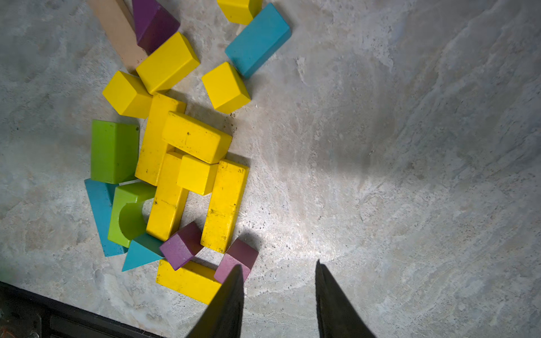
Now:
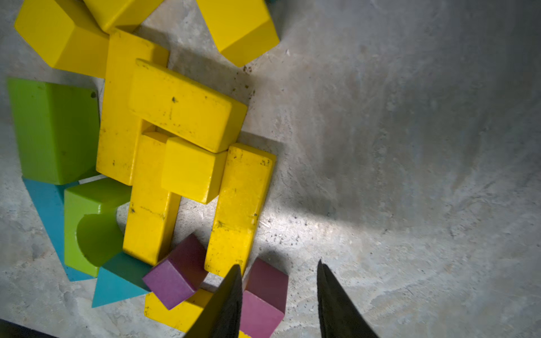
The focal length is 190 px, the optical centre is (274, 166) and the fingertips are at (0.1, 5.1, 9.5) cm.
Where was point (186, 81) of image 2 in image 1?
[195, 123]
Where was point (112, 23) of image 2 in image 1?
[155, 89]
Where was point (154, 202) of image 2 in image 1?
[170, 197]
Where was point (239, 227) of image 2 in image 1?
[224, 213]
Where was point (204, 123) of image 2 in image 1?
[205, 147]
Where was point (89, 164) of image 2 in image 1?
[130, 172]
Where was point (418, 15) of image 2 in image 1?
[327, 87]
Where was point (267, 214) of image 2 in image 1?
[244, 207]
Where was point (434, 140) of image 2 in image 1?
[344, 158]
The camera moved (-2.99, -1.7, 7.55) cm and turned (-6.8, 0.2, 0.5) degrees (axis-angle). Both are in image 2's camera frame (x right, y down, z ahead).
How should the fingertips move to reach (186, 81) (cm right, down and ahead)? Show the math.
Same point in image 1: (195, 123)
Lens distortion: small
Without the rotation = (195, 123) rotated by (6.8, -0.2, -0.5) degrees = (191, 99)
Shift in y = 99 - 81 = 18 px
Pixels from centre = 99 - 166 = -67 px
Depth = (focal length * move down - pixels from centre * move ahead) / shift = (190 * (-1.7) - (-67) * 7.55) / 18 = (-323 - (-505.85)) / 18 = 182.85 / 18 = 10.2 cm
Right of the camera: about -4.7 cm
Down from the camera: about -4.3 cm
From the fingertips = (right, down, depth) - fingertips = (-4.7, -4.3, 10.2) - (0.1, 5.1, 9.5) = (-4.8, -9.4, 0.7) cm
Would closing now pinch that exact spot? no
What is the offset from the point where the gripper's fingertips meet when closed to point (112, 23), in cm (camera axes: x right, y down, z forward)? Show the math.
Same point in image 1: (155, 89)
Lens distortion: small
Without the rotation = (155, 89) rotated by (6.8, -0.2, -0.5) degrees = (146, 62)
Shift in y = 62 - 23 = 39 px
Pixels from centre = 62 - 166 = -104 px
Depth = (focal length * move down - pixels from centre * move ahead) / shift = (190 * (-1.7) - (-104) * 7.55) / 39 = (-323 - (-785.2)) / 39 = 462.2 / 39 = 11.9 cm
Right of the camera: about -10.2 cm
Down from the camera: about -8.4 cm
From the fingertips = (right, down, depth) - fingertips = (-10.2, -8.4, 11.9) - (0.1, 5.1, 9.5) = (-10.3, -13.5, 2.4) cm
Would closing now pinch that exact spot? no
